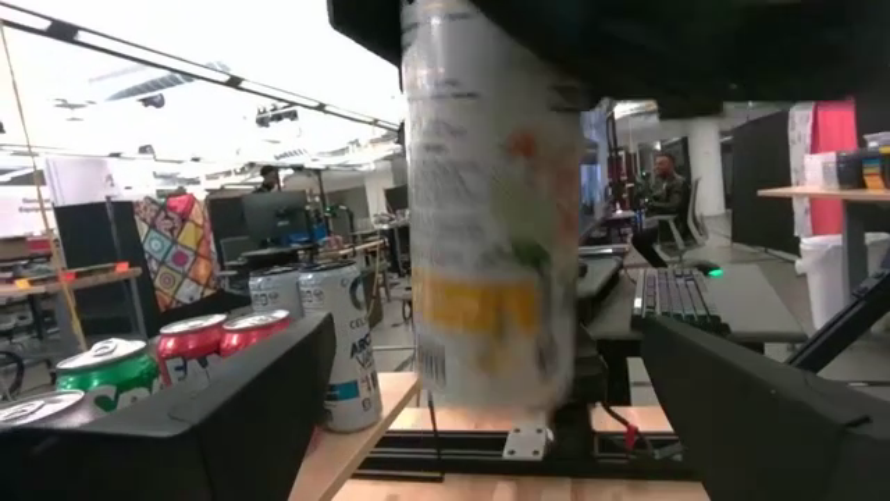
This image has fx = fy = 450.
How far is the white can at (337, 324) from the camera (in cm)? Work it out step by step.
True span ≈ 15.6 cm
Endpoints: (327, 263), (355, 431)
Span in the image = √((355 − 327)² + (431 − 263)²) = 170 px
Depth = focal length × true span ÷ span in the image = 450 × 15.6 ÷ 170 = 41.3 cm
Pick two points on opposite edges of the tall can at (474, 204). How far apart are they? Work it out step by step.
True span ≈ 5.1 cm
Endpoints: (410, 204), (579, 204)
Span in the image = 579 − 410 = 169 px
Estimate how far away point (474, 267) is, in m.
0.130
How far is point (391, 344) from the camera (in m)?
3.762
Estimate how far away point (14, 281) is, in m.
3.225
